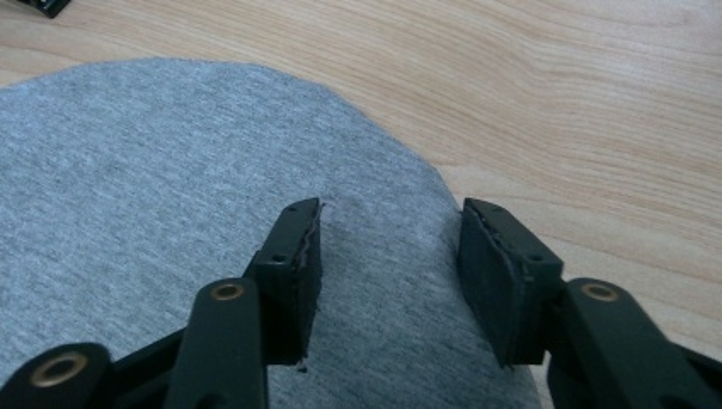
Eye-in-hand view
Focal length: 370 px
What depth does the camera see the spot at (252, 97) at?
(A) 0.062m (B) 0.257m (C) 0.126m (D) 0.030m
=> C
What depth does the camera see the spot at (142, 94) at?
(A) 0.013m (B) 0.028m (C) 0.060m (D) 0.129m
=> D
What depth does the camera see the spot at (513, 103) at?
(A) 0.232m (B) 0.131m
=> B
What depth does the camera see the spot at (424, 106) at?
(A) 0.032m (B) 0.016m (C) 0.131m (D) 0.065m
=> C
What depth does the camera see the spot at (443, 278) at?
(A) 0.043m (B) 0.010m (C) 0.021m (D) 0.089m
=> D
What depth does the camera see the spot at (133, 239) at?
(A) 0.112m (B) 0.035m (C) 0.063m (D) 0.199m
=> A
